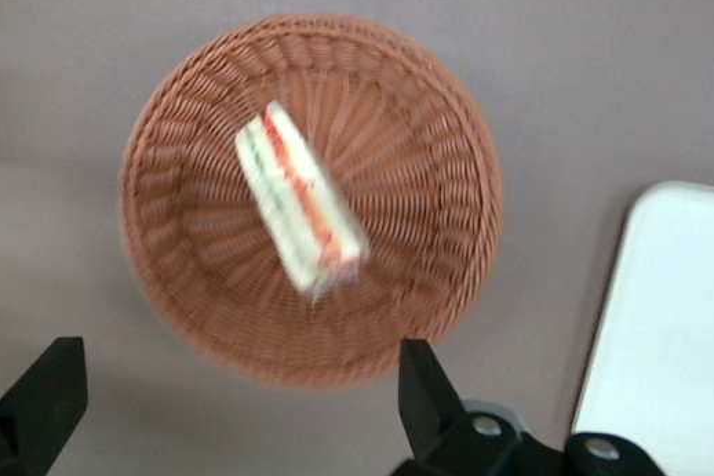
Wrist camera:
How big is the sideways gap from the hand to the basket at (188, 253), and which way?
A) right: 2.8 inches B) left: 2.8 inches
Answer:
B)
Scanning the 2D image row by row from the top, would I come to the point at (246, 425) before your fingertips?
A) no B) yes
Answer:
A)
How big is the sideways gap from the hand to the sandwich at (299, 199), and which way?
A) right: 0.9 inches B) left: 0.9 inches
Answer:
A)
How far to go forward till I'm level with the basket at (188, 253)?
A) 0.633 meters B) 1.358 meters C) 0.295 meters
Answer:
C)
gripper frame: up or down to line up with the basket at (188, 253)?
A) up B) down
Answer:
B)
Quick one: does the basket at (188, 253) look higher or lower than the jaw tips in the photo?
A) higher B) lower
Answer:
A)
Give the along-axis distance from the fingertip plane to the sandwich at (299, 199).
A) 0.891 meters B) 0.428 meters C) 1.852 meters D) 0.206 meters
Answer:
D)
